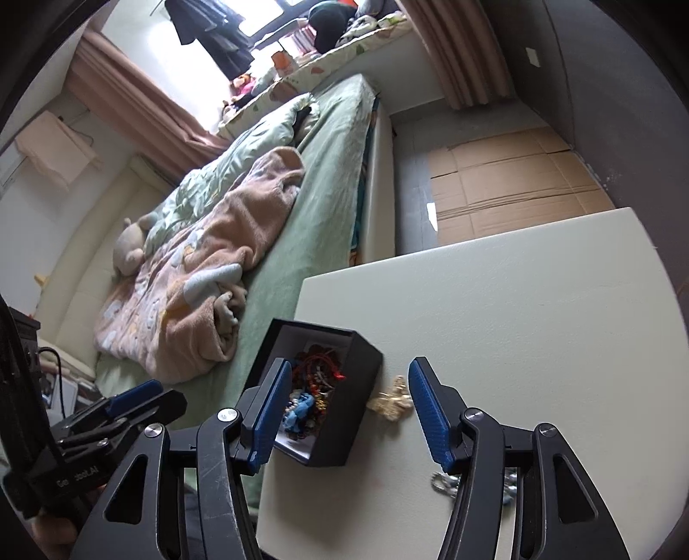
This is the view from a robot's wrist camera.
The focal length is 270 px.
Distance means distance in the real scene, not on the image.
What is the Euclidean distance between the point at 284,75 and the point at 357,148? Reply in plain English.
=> Between the point at 284,75 and the point at 357,148, the distance is 1.211 metres.
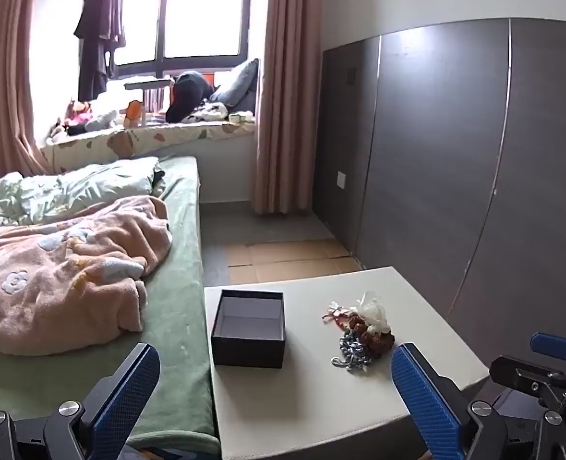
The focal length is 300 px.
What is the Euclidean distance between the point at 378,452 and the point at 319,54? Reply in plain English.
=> Between the point at 378,452 and the point at 319,54, the distance is 2.003 metres.
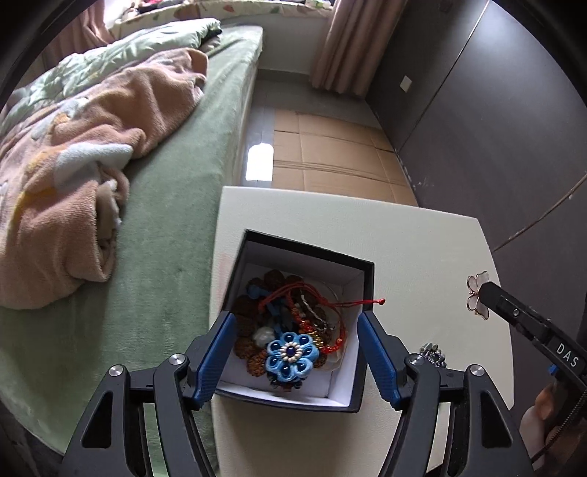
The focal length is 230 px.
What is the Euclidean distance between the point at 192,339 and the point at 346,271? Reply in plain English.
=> Between the point at 192,339 and the point at 346,271, the distance is 0.146 metres.
